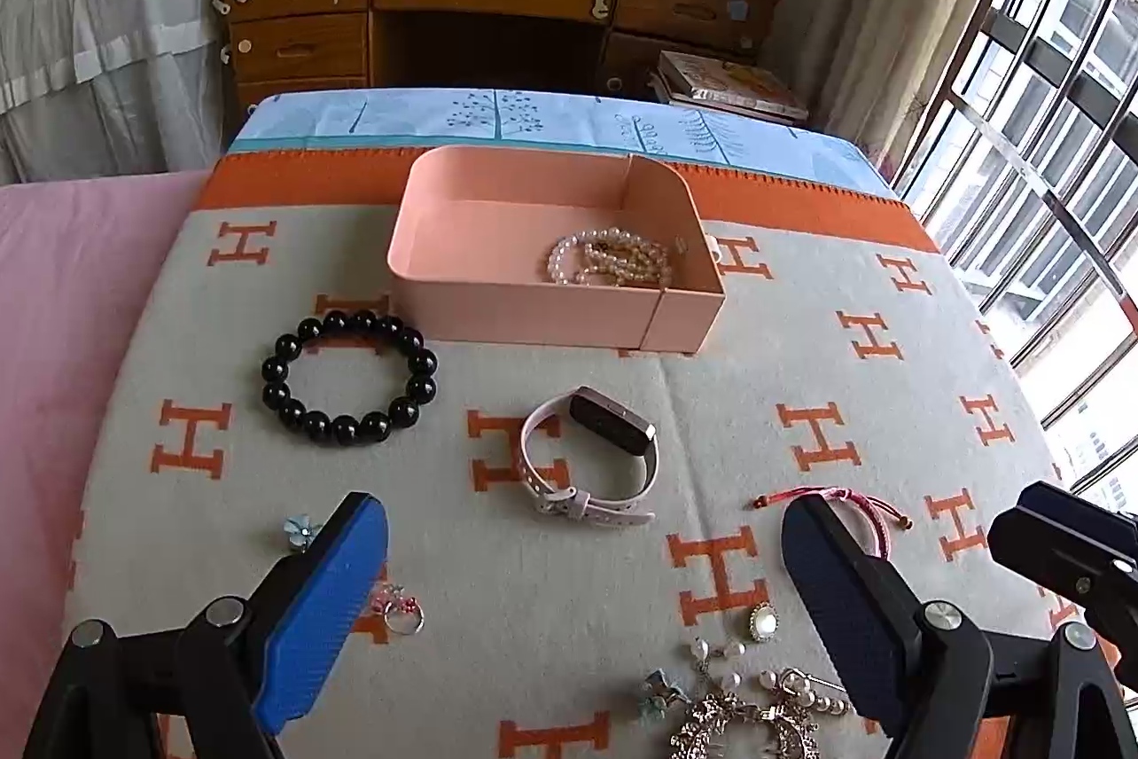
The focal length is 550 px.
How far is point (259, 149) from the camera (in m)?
0.38
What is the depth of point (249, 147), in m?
0.38
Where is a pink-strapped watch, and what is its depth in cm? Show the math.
Position in the image: (604, 416)
Opposite edges: (583, 521), (594, 389)
Size in pixels = sqrt((594 - 583)^2 + (521 - 389)^2) = 132 px
Actual size ≈ 6.2 cm
Distance from the camera = focal length * actual size / size in pixels = 550 * 6.2 / 132 = 25.8 cm
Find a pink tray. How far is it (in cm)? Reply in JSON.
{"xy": [480, 223], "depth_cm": 35.5}
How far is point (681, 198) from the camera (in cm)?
34.0
